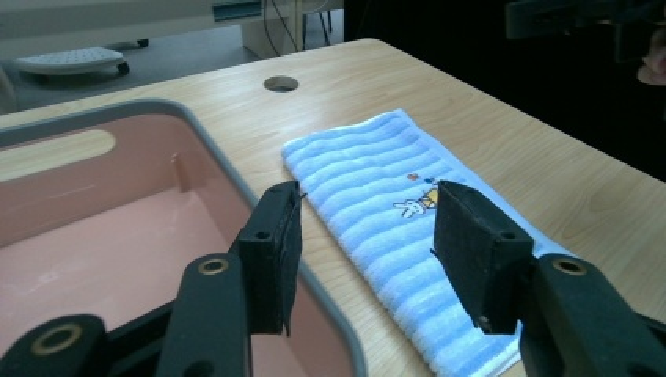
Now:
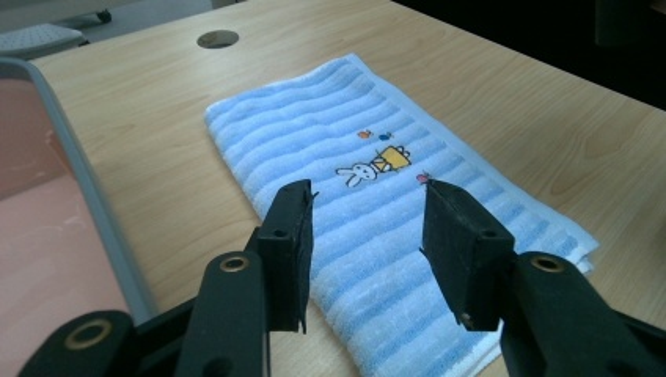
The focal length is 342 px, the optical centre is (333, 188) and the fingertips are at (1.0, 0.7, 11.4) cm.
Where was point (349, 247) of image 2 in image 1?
[410, 264]
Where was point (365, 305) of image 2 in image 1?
[425, 307]
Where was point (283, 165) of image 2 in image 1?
[351, 196]
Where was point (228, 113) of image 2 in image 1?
[302, 150]
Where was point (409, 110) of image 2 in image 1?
[447, 160]
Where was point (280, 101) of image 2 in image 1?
[344, 143]
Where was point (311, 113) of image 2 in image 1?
[369, 156]
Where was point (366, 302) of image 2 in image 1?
[426, 305]
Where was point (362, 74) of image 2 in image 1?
[409, 127]
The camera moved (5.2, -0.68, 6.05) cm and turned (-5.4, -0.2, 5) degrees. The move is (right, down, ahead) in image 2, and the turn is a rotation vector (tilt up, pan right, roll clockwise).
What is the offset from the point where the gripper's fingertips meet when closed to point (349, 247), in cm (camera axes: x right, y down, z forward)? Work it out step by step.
In image 1: (410, 264)
Lens distortion: small
Corrected for the turn = (410, 264) rotated by (5.4, 0.2, -5) degrees = (415, 224)
Shift in x = 415 - 349 = 66 px
Pixels from centre = 415 - 333 = 82 px
Depth = (focal length * move right - pixels from centre * move ahead) / shift = (342 * 5.2 - 82 * 6.05) / 66 = (1778.4 - 496.1) / 66 = 1282.3 / 66 = 19.4 cm
Right of the camera = (x - centre x) * depth / focal length = (349 - 333) * 19.4 / 342 = 0.9 cm
Down from the camera = (y - centre y) * depth / focal length = (247 - 188) * 19.4 / 342 = 3.3 cm
From the fingertips = (right, down, depth) - fingertips = (0.9, 3.3, 19.4) - (1.0, 0.7, 11.4) = (-0.1, 2.6, 8.0) cm
Would the fingertips close on that exact spot? no
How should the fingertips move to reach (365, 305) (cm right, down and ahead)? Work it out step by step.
In image 1: (425, 307)
Lens distortion: small
Corrected for the turn = (425, 307) rotated by (5.4, 0.2, -5) degrees = (432, 264)
Shift in x = 432 - 365 = 67 px
Pixels from centre = 432 - 333 = 99 px
Depth = (focal length * move right - pixels from centre * move ahead) / shift = (342 * 5.2 - 99 * 6.05) / 67 = (1778.4 - 598.95) / 67 = 1179.45 / 67 = 17.6 cm
Right of the camera = (x - centre x) * depth / focal length = (365 - 333) * 17.6 / 342 = 1.6 cm
Down from the camera = (y - centre y) * depth / focal length = (305 - 188) * 17.6 / 342 = 6.0 cm
From the fingertips = (right, down, depth) - fingertips = (1.6, 6.0, 17.6) - (1.0, 0.7, 11.4) = (0.6, 5.3, 6.2) cm
Would the fingertips close on that exact spot? no
